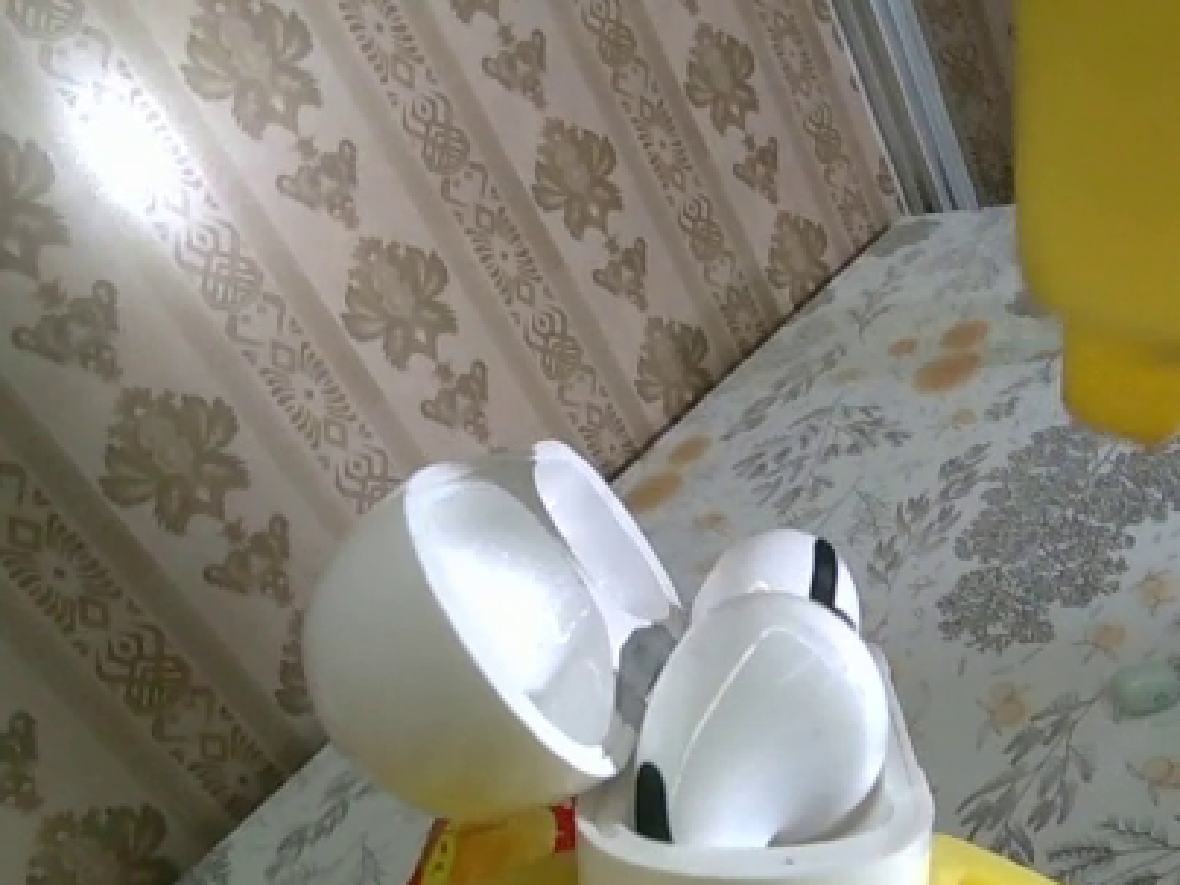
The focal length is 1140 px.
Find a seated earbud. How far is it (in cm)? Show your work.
Position in the image: (766, 725)
Edges: (644, 718), (889, 718)
Size in the image = 889 - 644 = 245 px
True size ≈ 1.4 cm
Distance from the camera = focal length * true size / size in the image = 1140 * 1.4 / 245 = 6.5 cm
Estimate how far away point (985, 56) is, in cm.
80.9
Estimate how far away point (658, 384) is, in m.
0.740
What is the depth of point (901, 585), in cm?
49.4
